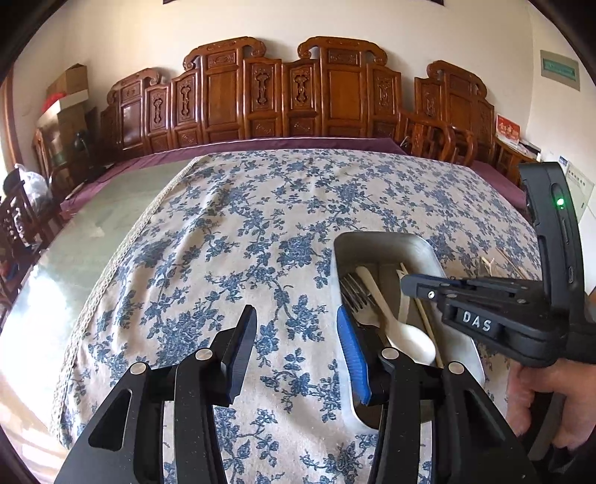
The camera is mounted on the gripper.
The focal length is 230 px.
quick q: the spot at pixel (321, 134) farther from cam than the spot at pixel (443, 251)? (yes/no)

yes

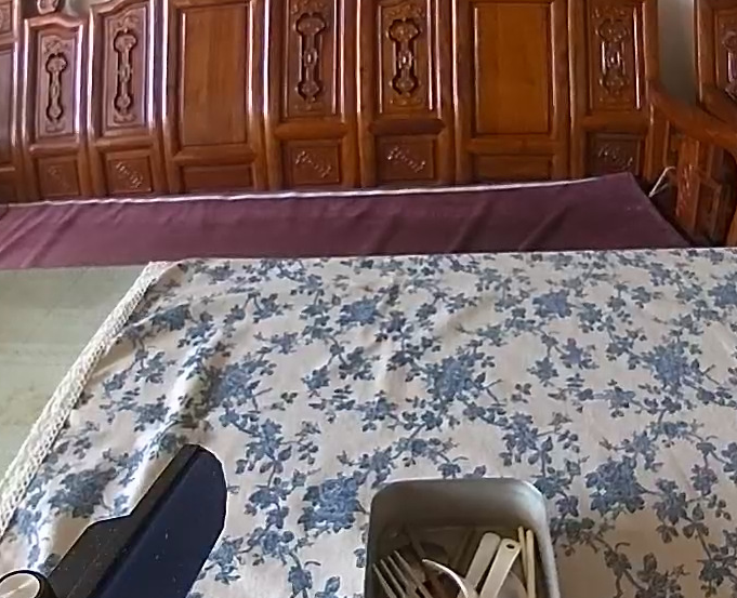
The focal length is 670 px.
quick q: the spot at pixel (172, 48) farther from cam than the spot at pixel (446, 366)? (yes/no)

yes

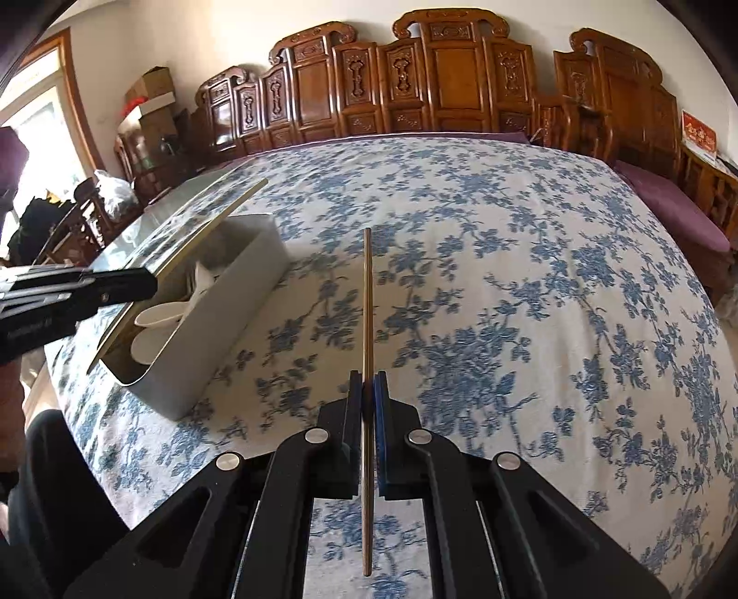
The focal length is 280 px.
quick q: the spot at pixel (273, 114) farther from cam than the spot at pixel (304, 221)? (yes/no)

yes

